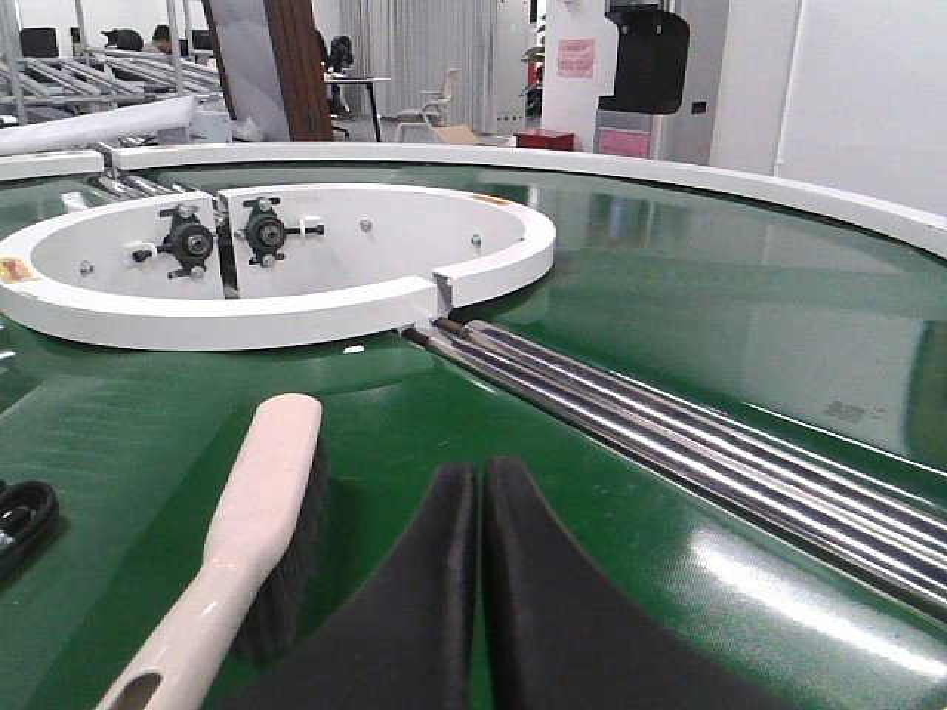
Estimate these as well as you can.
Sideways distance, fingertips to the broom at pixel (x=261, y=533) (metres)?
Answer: Left: 0.087 m.
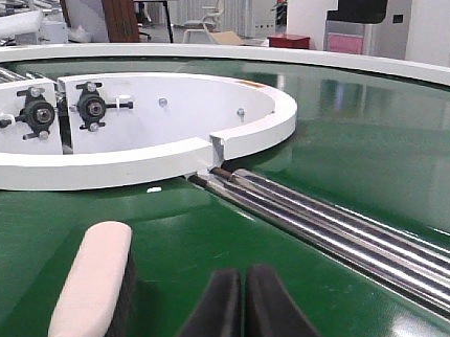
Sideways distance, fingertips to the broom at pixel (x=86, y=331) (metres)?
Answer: Left: 0.085 m.
